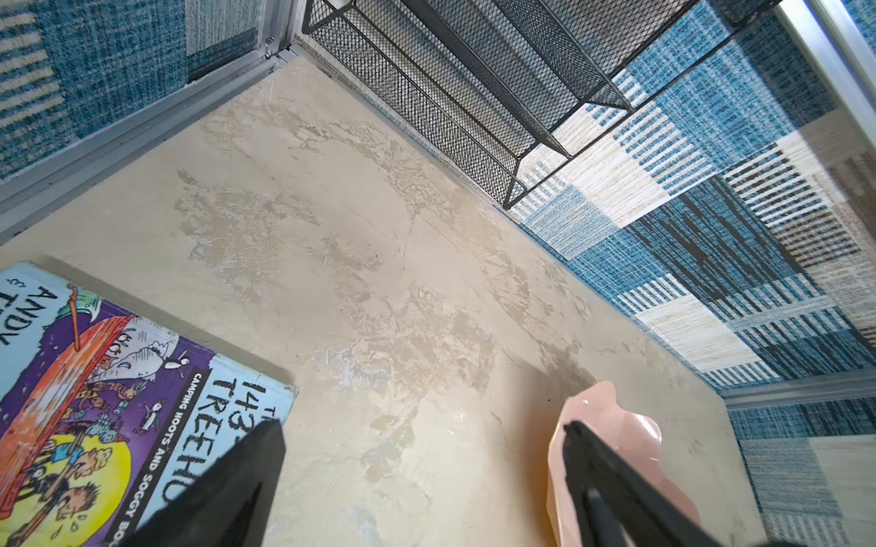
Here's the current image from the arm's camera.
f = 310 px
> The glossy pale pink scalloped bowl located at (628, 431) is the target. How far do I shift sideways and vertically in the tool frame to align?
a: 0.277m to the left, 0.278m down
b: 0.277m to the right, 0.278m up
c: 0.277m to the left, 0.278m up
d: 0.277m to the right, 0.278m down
d
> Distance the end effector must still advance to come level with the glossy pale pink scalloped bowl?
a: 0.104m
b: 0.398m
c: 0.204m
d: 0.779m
c
